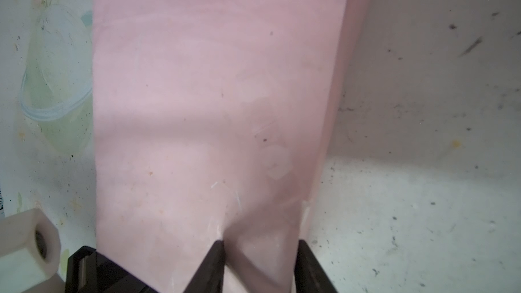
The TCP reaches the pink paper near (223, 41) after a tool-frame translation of 1.3 centimeters to the left, 8.6 centimeters up and 2.2 centimeters forward.
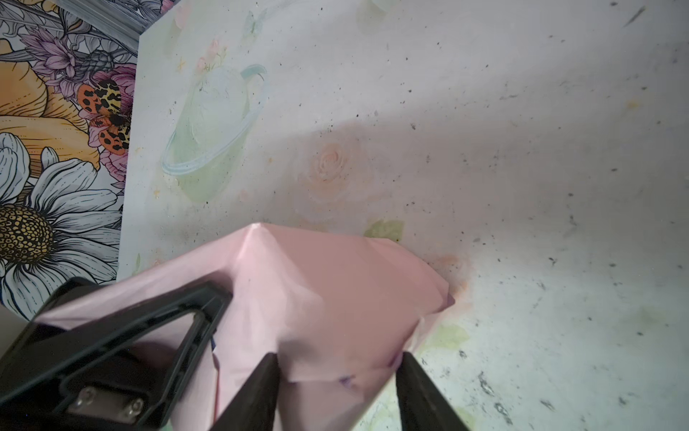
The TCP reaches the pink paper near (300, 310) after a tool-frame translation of 1.3 centimeters to the left, 2.1 centimeters up and 0.7 centimeters forward.
